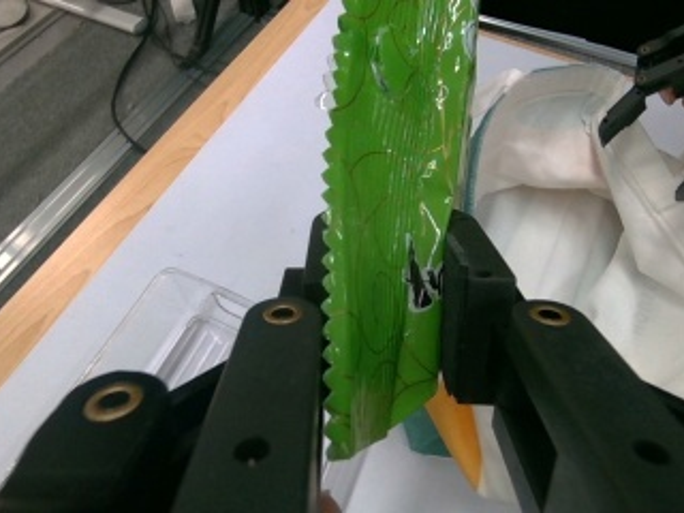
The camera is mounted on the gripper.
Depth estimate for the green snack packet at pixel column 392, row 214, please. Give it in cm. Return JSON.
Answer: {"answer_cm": 8.5}
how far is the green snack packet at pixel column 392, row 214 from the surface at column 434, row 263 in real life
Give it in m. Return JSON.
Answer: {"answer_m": 0.016}
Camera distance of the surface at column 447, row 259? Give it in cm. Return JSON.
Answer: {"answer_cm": 9.2}
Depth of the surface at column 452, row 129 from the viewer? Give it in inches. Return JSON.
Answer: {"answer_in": 3.7}
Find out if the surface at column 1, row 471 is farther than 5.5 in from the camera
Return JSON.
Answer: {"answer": true}
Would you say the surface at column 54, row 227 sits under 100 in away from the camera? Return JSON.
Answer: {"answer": true}
